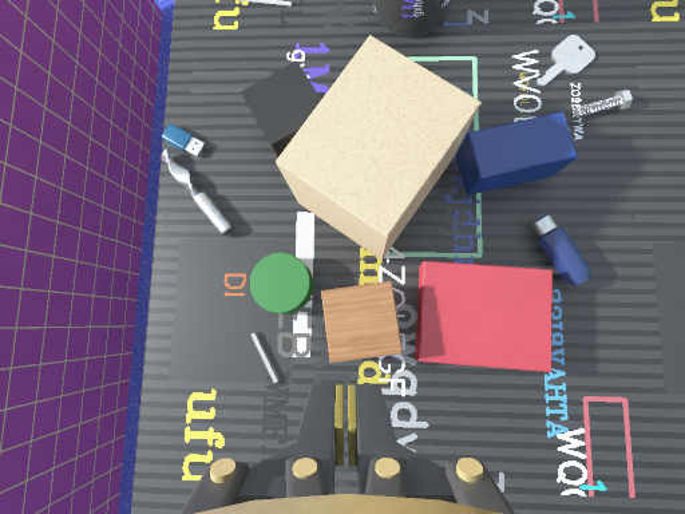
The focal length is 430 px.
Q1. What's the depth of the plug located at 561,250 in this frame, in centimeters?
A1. Around 30.5 cm.

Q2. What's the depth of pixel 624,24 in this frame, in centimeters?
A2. Around 34.8 cm.

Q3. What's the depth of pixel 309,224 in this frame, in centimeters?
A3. Around 33.7 cm.

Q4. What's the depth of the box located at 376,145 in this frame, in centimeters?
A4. Around 25.0 cm.

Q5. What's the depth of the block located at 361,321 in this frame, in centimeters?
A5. Around 27.8 cm.

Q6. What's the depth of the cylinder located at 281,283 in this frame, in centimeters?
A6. Around 30.9 cm.

